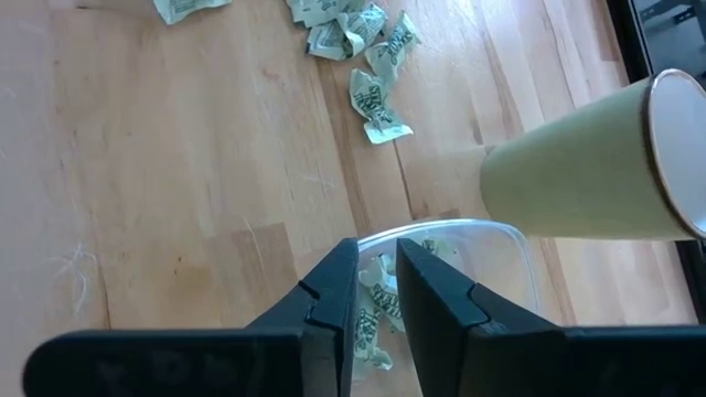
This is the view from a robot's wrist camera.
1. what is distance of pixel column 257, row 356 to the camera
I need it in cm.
3
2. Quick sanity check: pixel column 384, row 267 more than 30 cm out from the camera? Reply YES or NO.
NO
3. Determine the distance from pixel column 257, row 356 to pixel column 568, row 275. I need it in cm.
34
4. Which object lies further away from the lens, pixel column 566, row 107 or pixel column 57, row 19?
pixel column 566, row 107
